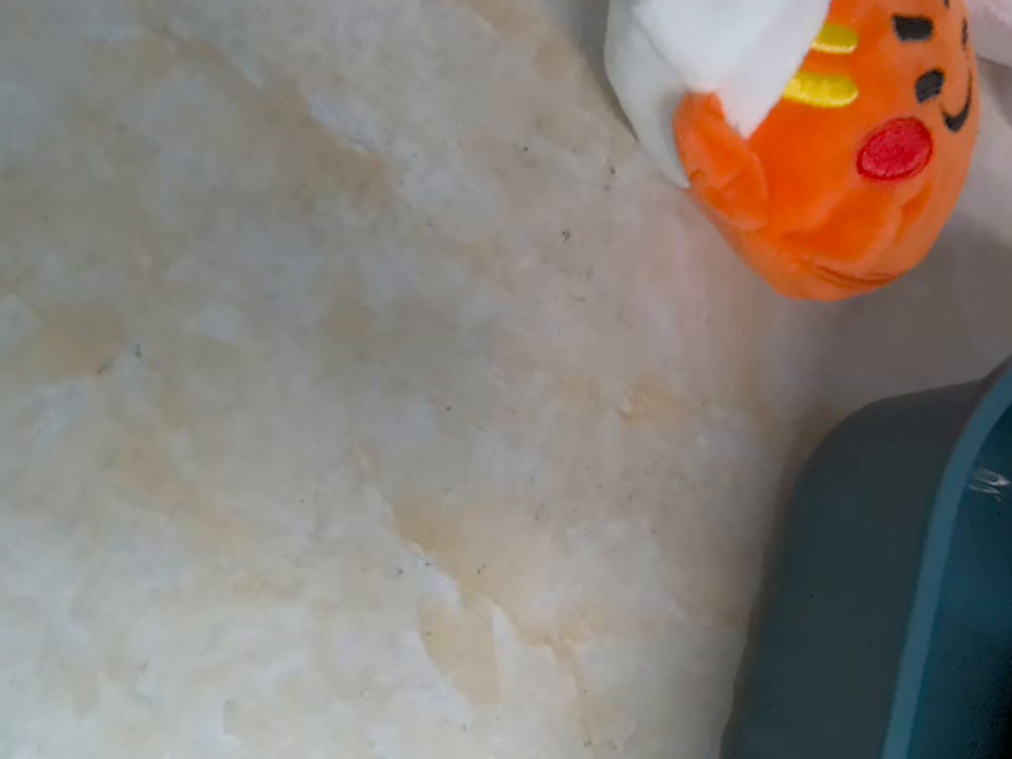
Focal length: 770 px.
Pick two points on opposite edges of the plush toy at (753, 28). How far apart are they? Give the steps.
True size ≈ 7.5 cm
Endpoints: (606, 40), (965, 13)
Size in pixels = √((965 - 606)² + (40 - 13)²) = 360 px
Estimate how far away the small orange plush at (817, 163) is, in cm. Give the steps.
True size ≈ 6.4 cm
Endpoints: (731, 242), (968, 29)
Size in pixels = √((968 - 731)² + (242 - 29)²) = 319 px
Distance from the camera = focal length · true size / size in pixels = 770 · 6.4 / 319 = 15.4 cm
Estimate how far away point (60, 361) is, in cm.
14.9
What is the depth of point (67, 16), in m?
0.149
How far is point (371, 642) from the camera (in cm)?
17.0
